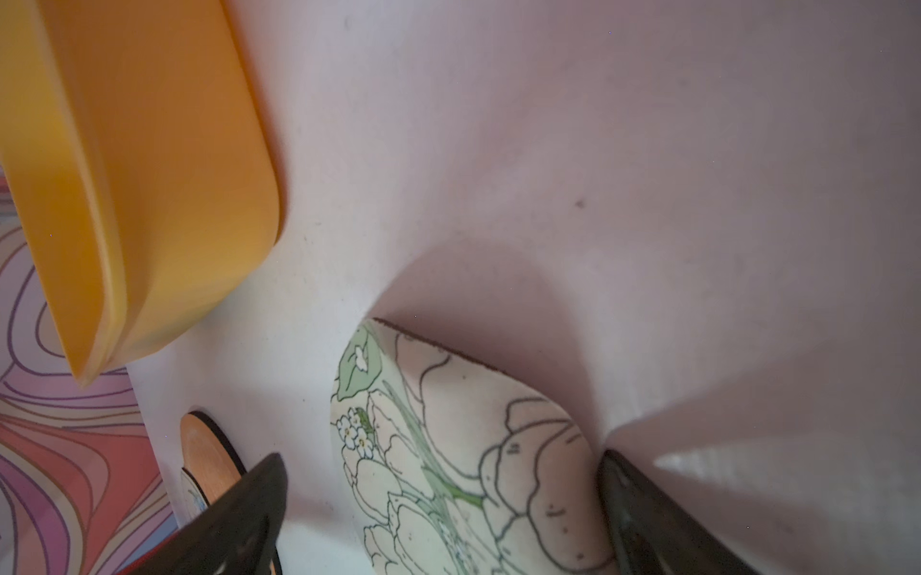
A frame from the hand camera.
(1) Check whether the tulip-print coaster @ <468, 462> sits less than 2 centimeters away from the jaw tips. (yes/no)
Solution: yes
